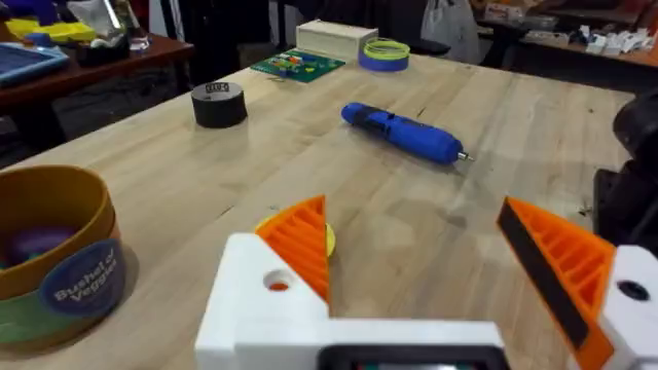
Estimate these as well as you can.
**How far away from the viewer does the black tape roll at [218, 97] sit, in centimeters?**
I'd estimate 61.2 cm.

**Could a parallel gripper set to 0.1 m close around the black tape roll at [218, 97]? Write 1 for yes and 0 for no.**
1

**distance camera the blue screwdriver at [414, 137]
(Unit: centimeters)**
I'd estimate 53.8 cm.

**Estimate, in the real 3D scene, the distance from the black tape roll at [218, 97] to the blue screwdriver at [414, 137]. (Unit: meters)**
Roughly 0.321 m.

